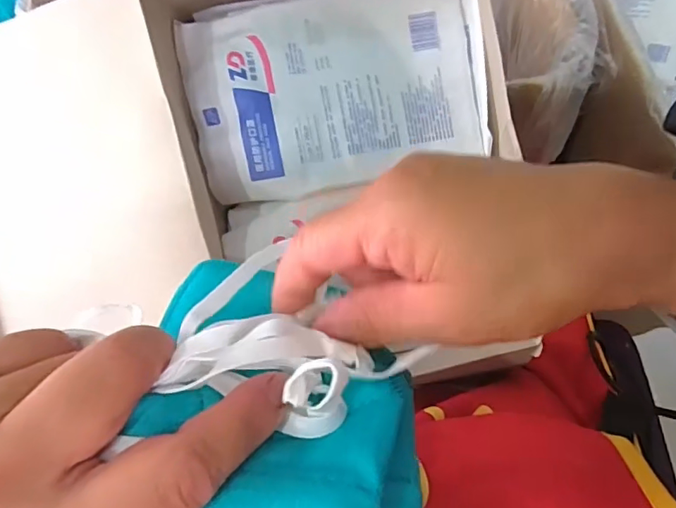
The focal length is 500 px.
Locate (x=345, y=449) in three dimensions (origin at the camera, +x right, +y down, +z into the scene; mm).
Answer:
(3, 62, 164)

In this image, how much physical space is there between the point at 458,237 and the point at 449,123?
0.22m

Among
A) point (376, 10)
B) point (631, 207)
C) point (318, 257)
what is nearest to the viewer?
point (631, 207)

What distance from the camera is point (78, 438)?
15.0 cm

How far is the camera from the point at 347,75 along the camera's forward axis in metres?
0.34

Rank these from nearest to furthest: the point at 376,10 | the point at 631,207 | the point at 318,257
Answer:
the point at 631,207, the point at 318,257, the point at 376,10

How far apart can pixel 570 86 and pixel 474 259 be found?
40.1 centimetres

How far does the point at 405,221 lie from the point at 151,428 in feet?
0.34

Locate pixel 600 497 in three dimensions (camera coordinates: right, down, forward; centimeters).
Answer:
(9.6, 8.8, 18.0)

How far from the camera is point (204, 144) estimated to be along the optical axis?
1.145 ft

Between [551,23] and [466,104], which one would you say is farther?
[551,23]

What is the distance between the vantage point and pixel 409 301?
0.17 metres

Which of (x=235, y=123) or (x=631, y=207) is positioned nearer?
(x=631, y=207)

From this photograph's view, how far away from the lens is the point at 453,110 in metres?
0.34

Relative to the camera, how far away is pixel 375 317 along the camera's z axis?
0.586 feet

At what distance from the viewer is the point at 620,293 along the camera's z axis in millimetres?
147

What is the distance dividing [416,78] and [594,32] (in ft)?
0.84

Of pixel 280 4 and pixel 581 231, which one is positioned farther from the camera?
pixel 280 4

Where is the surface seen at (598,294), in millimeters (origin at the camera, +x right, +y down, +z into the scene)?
(79, 12, 147)

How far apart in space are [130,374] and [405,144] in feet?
0.80

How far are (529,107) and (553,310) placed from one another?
1.299ft

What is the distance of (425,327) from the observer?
167 millimetres

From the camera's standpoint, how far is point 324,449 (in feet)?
0.55
